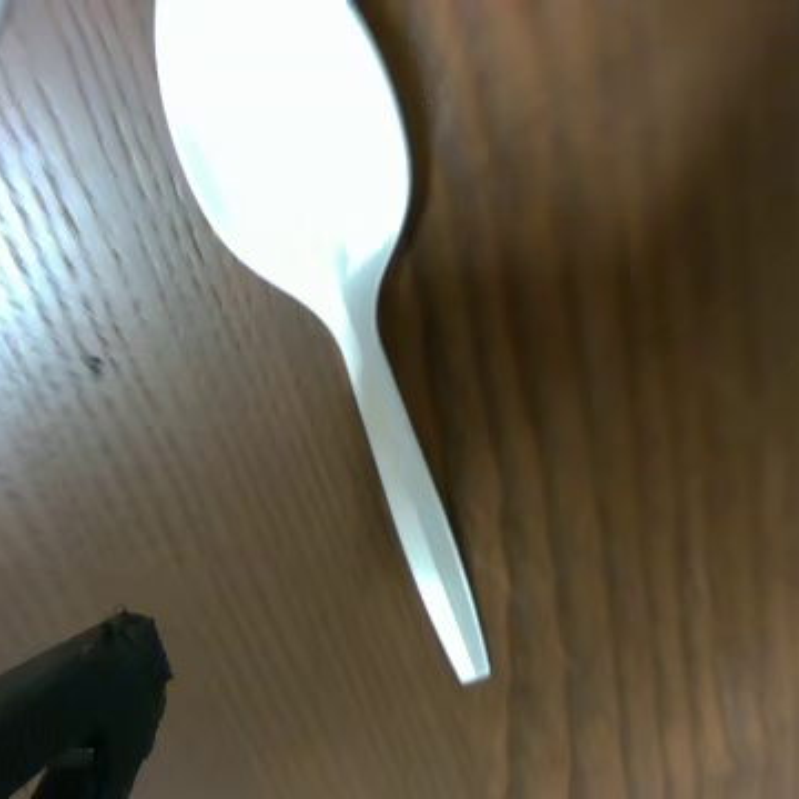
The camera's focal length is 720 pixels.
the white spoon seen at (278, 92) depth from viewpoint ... 126 millimeters
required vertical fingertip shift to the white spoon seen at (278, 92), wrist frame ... up 66 millimeters
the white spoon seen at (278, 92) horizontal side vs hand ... left
